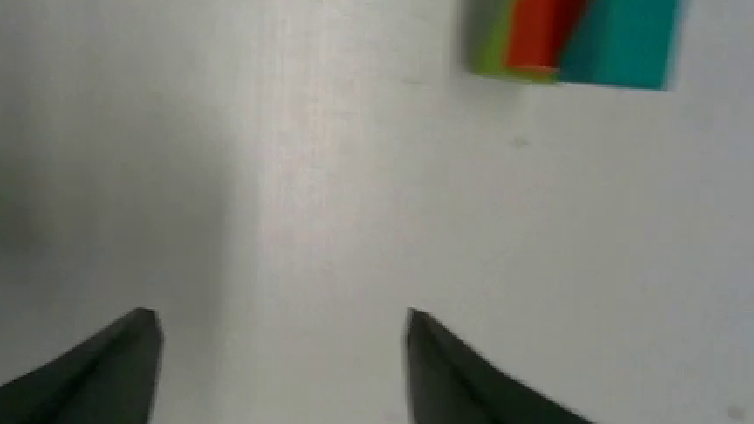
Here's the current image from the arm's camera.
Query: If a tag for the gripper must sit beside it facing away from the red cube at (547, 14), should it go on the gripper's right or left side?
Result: Left
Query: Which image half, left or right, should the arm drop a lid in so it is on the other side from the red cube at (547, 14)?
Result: Left
